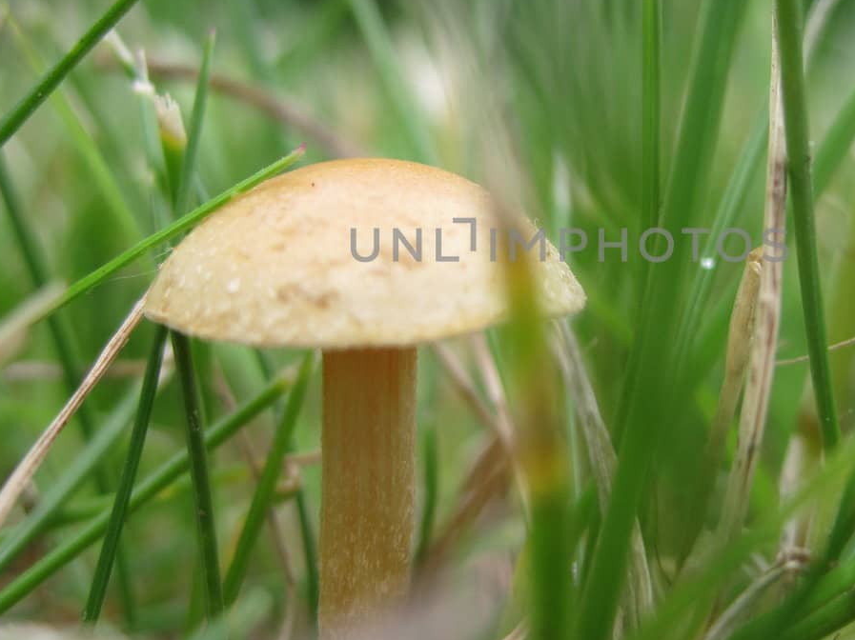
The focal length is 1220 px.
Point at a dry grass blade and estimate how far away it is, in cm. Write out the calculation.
Pixel: (761, 321)
Opposite edges: (733, 536), (774, 42)
Size in the image = sqrt((774 - 733)^2 + (536 - 42)^2) = 496 px
Physical size ≈ 3.4 cm
Depth = focal length * physical size / size in the image = 1220 * 3.4 / 496 = 8.4 cm
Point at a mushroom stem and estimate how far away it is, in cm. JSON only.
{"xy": [367, 536], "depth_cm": 9.0}
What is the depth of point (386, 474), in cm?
9.0
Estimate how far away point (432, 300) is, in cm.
7.6
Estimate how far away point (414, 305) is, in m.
0.076
